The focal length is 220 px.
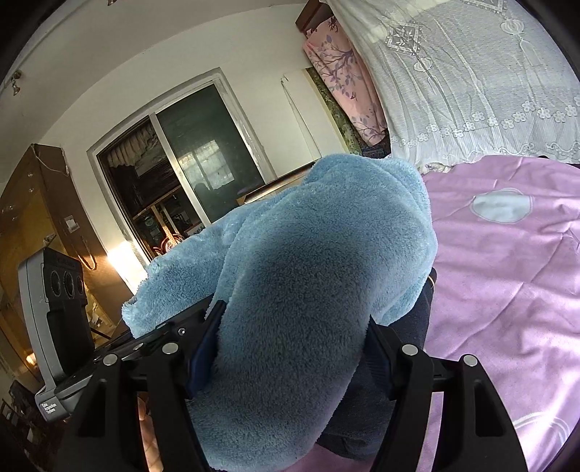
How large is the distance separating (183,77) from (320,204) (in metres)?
1.738

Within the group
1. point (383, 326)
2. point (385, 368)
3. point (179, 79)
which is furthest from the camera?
point (179, 79)

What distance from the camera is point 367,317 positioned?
100 millimetres

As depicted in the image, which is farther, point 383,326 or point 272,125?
point 272,125

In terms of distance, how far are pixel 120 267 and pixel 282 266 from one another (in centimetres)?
169.8

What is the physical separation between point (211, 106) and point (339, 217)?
1666 millimetres

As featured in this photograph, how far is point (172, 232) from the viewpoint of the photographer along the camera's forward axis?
1623 mm

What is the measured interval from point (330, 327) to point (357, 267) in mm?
32

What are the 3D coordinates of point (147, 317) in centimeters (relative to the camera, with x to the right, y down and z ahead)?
(-9.2, 4.5, 11.5)

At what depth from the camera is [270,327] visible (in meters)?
0.088

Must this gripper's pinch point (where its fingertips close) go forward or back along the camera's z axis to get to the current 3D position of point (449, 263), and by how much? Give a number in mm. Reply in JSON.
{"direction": "forward", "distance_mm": 165}

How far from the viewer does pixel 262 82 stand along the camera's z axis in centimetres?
125.6

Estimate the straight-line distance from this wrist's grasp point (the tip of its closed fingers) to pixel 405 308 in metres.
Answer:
0.075

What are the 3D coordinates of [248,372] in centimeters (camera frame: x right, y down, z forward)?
(-1.8, 5.2, 8.0)

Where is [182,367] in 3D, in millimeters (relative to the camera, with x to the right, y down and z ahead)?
(-41, 46, 68)

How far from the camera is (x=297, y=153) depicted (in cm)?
147.1

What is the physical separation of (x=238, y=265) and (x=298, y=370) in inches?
2.42

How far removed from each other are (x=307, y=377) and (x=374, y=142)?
1495mm

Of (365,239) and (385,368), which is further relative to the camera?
(365,239)

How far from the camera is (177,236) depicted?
5.310 ft

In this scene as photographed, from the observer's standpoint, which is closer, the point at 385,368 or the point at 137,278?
the point at 385,368

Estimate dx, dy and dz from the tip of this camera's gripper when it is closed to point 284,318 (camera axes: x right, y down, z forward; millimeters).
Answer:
(-4, -6, -40)

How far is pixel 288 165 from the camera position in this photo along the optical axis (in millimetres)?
1492

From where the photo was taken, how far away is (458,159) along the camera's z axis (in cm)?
59.7

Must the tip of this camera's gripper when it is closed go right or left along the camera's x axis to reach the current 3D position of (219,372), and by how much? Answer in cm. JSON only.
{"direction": "left", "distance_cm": 3.2}

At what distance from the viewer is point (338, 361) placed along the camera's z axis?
0.281ft

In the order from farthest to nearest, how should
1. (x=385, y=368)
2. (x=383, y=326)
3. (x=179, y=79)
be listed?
(x=179, y=79), (x=383, y=326), (x=385, y=368)
